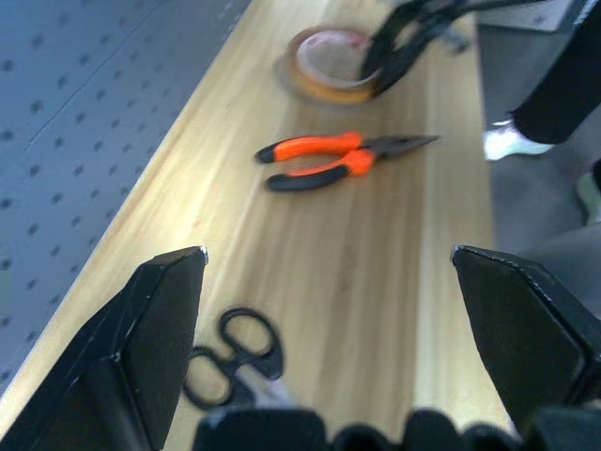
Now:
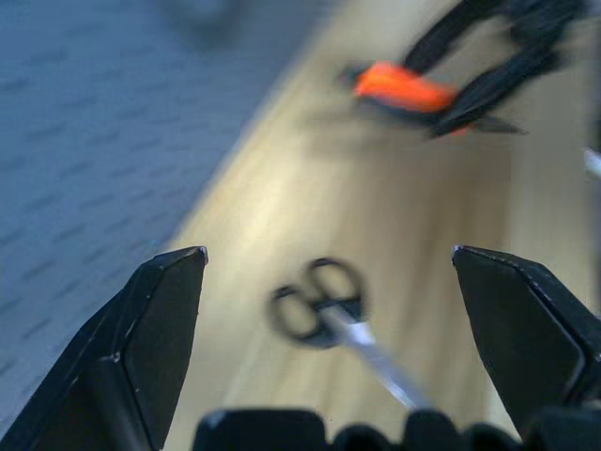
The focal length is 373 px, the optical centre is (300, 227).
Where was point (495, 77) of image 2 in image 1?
moved
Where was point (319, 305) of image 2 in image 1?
[233, 365]
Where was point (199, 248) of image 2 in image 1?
on the gripper
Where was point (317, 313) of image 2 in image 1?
[231, 374]
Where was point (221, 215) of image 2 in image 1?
[119, 270]
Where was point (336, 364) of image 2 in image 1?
hidden
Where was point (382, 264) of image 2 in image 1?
[297, 311]
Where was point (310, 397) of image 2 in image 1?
out of view
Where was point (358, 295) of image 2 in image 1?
[273, 348]
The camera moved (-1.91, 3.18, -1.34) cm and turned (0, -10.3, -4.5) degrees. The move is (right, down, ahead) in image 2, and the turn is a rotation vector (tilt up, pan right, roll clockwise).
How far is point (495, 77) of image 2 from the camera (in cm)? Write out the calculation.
Same point in image 1: it moved, so can't triangulate
Depth by eye ≈ 22.4 cm
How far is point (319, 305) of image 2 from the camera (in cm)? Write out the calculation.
Same point in image 1: (233, 365)
Lens distortion: small
With the camera's turn undone = (233, 365) rotated by (0, 10.3, 4.5) degrees = (290, 360)
Shift in y = 360 − 305 = 55 px
Pixels from centre = 360 − 227 = 133 px
Depth = (focal length × move down − pixels from centre × move ahead) / shift = (373 × 3.18 − 133 × (-1.34)) / 55 = (1186.14 − (-178.22)) / 55 = 1364.36 / 55 = 24.8 cm
